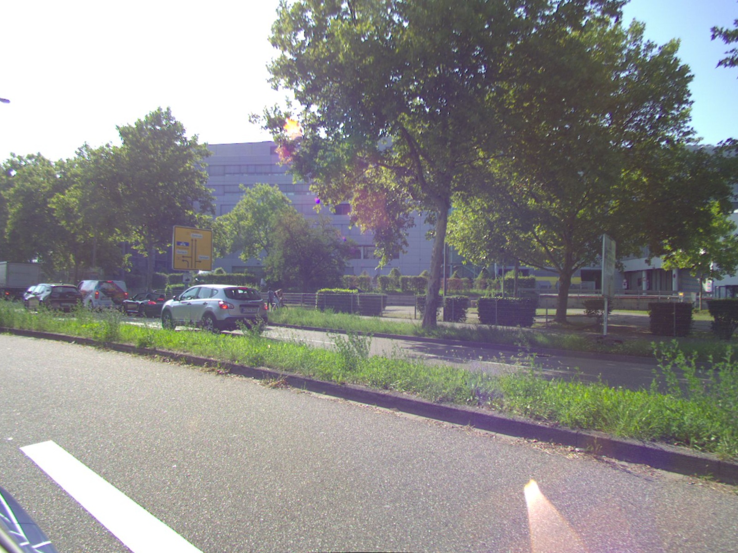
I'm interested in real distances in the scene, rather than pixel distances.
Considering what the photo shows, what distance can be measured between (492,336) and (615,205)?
14.9 meters

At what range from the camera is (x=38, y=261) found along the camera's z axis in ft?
168

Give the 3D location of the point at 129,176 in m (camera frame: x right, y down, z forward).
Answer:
(-15.09, -6.13, 28.97)

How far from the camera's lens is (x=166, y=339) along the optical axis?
9759mm

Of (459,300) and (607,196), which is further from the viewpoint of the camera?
(459,300)

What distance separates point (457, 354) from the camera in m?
11.5

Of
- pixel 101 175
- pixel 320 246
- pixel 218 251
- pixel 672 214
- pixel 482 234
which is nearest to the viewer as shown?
pixel 672 214

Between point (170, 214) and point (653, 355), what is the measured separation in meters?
28.7

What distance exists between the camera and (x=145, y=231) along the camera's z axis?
3507 centimetres

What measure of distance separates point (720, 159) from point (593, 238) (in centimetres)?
620

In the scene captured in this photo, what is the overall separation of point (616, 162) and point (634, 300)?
41.3 metres

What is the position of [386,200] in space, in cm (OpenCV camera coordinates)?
(82, -338, 2102)

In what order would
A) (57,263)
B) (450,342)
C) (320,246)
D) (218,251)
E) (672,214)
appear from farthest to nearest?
(57,263) → (320,246) → (218,251) → (672,214) → (450,342)

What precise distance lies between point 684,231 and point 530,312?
708 centimetres

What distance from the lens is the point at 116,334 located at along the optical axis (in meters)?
10.7

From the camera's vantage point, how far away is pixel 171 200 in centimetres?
3334

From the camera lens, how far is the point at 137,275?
194 ft

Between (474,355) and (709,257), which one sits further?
(709,257)

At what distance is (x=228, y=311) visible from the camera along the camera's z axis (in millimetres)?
12746

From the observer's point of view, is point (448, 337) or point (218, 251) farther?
point (218, 251)

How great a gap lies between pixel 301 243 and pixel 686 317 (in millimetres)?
31500

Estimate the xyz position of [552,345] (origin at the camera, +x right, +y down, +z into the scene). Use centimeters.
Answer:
(487, 179, 1222)

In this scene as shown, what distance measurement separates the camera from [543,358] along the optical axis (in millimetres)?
11050
